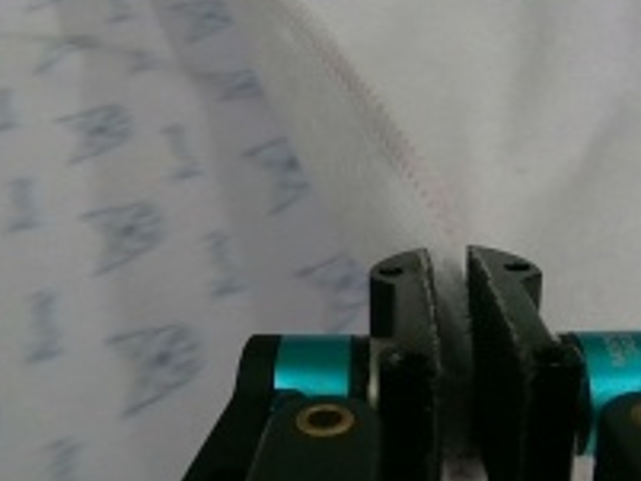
**Question:** Taking depth into account, what's the distance between the spot at 416,90 and the spot at 253,428 (cm)?
**Answer:** 17.7 cm

**Question:** Which lies at a shorter distance from the camera: the spot at 639,444 or the spot at 582,65?
**Answer:** The spot at 639,444

**Question:** Depth to the spot at 467,90, please. (in cm)
**Answer:** 23.1 cm

**Question:** Measure the straight-line distance from the spot at 639,444 to the spot at 256,100. (in cm)
**Answer:** 22.9 cm

**Question:** Which is the more distant of the spot at 416,90 and the spot at 256,100?
**Answer:** The spot at 256,100

**Question:** From the camera's point of view, is the spot at 253,428 or the spot at 11,221 farther away?
**Answer:** The spot at 11,221

